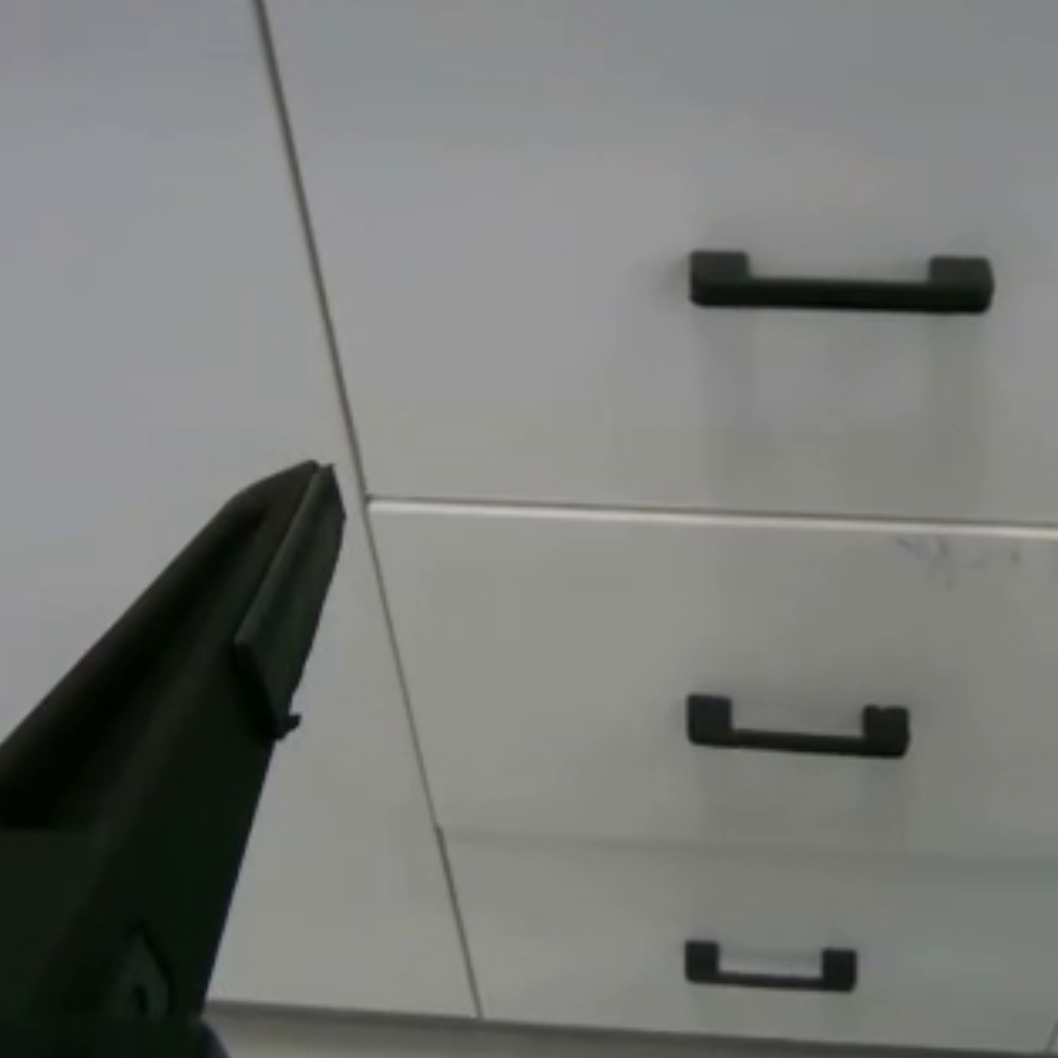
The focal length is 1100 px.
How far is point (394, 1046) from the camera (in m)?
0.754
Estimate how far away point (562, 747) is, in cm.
52.0
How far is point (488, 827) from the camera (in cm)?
56.1
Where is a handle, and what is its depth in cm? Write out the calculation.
Location: (948, 293)
Opposite edges: (689, 281), (992, 286)
Size in pixels = √((992 − 689)² + (286 − 281)²) = 303 px
Physical size ≈ 9.7 cm
Depth = focal length × physical size ÷ size in pixels = 1100 × 9.7 ÷ 303 = 35.2 cm
